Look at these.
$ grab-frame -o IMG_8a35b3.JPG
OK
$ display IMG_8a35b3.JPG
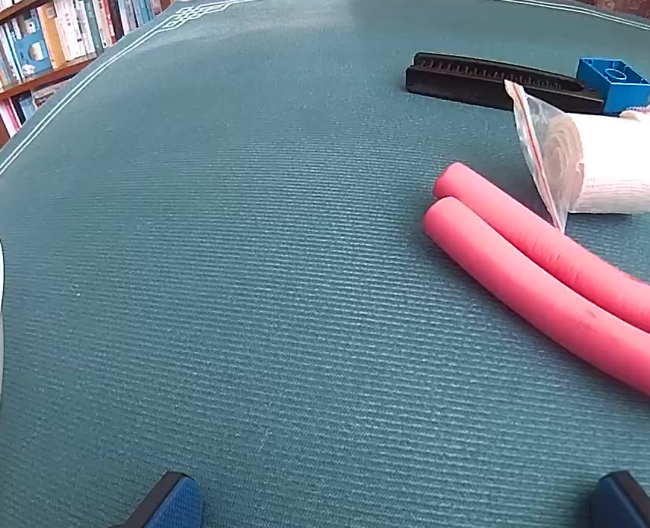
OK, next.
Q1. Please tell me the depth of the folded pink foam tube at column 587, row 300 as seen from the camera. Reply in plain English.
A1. The depth of the folded pink foam tube at column 587, row 300 is 123 millimeters.

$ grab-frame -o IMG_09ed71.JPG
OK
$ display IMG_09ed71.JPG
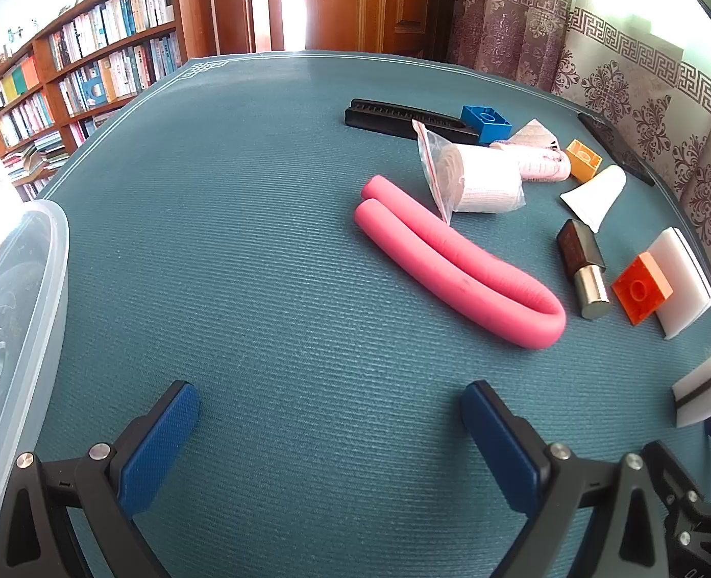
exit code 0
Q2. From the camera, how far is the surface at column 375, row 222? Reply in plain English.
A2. The estimated depth of the surface at column 375, row 222 from the camera is 139 millimeters.

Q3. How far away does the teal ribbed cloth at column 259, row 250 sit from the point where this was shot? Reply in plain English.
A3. The z-distance from the camera to the teal ribbed cloth at column 259, row 250 is 144 millimeters.

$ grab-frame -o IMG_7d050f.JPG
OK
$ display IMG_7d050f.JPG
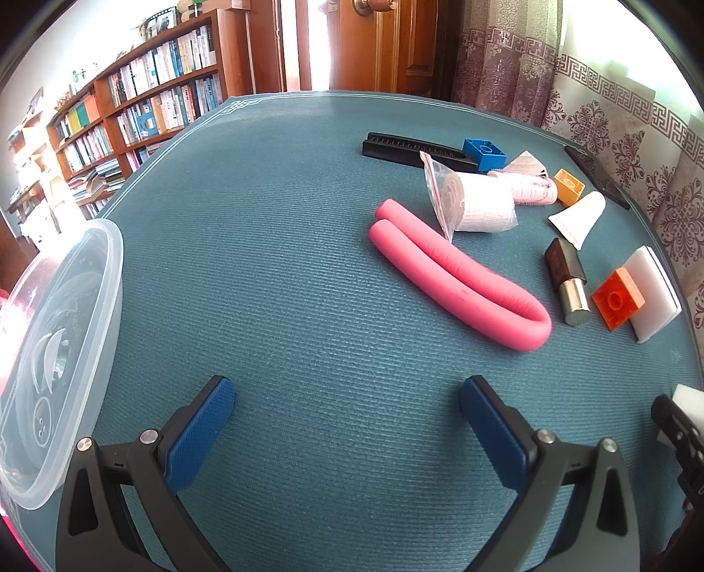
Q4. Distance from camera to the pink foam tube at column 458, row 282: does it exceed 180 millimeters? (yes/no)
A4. no

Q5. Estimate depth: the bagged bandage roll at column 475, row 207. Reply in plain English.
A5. The bagged bandage roll at column 475, row 207 lies at roughly 135 millimeters from the camera.

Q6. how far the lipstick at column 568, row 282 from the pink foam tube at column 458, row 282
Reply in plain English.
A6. The lipstick at column 568, row 282 and the pink foam tube at column 458, row 282 sit about 81 millimeters from each other.

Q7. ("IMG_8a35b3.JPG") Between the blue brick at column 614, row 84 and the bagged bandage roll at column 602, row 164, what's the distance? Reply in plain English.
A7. The Euclidean distance from the blue brick at column 614, row 84 to the bagged bandage roll at column 602, row 164 measures 102 millimeters.

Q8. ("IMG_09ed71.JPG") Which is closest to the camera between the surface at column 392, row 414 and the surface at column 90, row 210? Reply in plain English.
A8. Measured from the camera, the closer of the surface at column 392, row 414 and the surface at column 90, row 210 is the surface at column 392, row 414.

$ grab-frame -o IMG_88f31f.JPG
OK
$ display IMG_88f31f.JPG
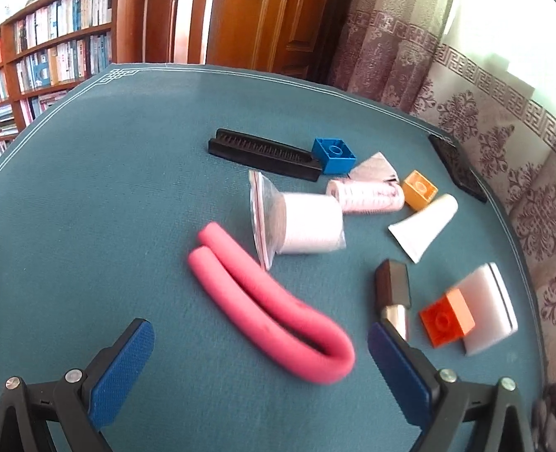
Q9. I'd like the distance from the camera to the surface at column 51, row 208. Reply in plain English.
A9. The surface at column 51, row 208 has a depth from the camera of 149 millimeters.

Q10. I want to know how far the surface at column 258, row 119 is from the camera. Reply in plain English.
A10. Along the camera's viewing axis, the surface at column 258, row 119 is 288 millimeters out.

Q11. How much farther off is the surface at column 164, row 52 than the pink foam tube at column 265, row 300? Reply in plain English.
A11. Along the optical axis, the surface at column 164, row 52 is offset behind the pink foam tube at column 265, row 300 by 763 millimeters.

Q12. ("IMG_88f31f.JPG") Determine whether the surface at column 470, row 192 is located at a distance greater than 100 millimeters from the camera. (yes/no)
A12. yes

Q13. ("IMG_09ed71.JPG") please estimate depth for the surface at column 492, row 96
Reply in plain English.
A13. Seen from the camera, the surface at column 492, row 96 lies at a depth of 319 millimeters.

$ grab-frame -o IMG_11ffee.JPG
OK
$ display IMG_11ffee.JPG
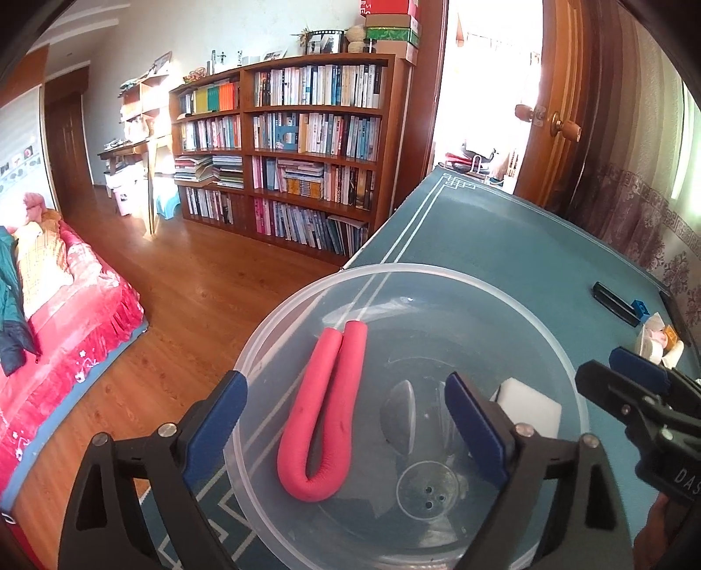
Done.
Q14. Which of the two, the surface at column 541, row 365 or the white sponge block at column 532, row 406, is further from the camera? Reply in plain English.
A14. Comparing the surface at column 541, row 365 with the white sponge block at column 532, row 406, the object at greater depth is the surface at column 541, row 365.

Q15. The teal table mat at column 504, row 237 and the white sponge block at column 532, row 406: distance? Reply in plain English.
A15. distance from the teal table mat at column 504, row 237 to the white sponge block at column 532, row 406 is roughly 283 millimeters

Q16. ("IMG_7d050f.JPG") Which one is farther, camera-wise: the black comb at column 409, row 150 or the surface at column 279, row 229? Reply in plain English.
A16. Checking the black comb at column 409, row 150 against the surface at column 279, row 229, the farther from the camera turns out to be the black comb at column 409, row 150.

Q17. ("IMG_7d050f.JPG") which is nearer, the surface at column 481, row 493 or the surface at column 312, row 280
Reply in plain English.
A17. Out of the surface at column 481, row 493 and the surface at column 312, row 280, closest to the camera is the surface at column 481, row 493.

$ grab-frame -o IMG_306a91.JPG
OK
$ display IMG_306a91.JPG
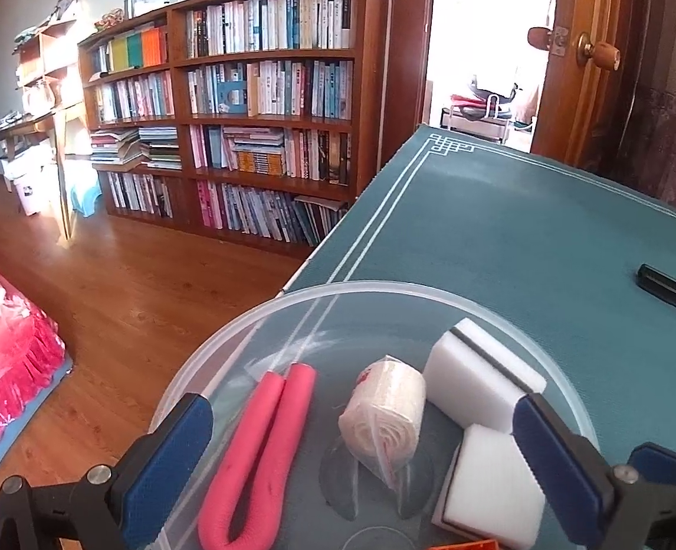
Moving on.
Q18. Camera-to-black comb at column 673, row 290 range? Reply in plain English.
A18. The camera's distance to the black comb at column 673, row 290 comes out to 247 millimeters.

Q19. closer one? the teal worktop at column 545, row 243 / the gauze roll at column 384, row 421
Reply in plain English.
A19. Of the teal worktop at column 545, row 243 and the gauze roll at column 384, row 421, the one in front from the camera's view is the gauze roll.

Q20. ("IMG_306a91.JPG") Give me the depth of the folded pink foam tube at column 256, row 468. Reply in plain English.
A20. The z-distance from the camera to the folded pink foam tube at column 256, row 468 is 163 millimeters.

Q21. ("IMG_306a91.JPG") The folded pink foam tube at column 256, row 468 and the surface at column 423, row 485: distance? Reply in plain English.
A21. Going straight from the folded pink foam tube at column 256, row 468 to the surface at column 423, row 485 covers 86 millimeters.

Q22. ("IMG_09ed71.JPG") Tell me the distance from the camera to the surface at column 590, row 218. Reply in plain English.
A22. The camera is separated from the surface at column 590, row 218 by 177 millimeters.

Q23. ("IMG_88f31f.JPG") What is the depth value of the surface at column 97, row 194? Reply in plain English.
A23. From the lens, the surface at column 97, row 194 is about 169 millimeters away.

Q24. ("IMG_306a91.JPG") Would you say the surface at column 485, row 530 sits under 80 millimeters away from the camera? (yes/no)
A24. no

